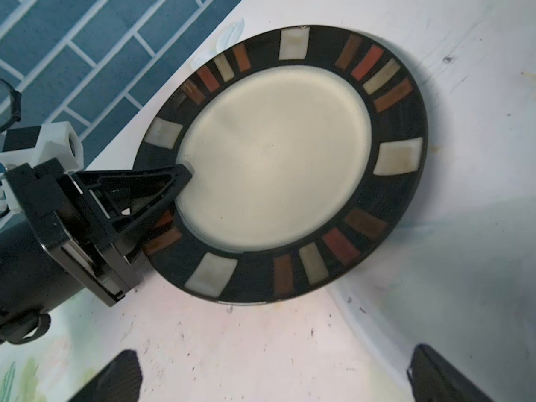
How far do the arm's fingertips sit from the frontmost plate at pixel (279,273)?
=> 0.085 metres
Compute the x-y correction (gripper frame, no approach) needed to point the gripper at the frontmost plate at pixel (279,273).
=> right 0.007 metres / down 0.033 metres
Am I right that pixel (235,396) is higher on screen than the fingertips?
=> no
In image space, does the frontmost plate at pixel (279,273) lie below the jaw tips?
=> no
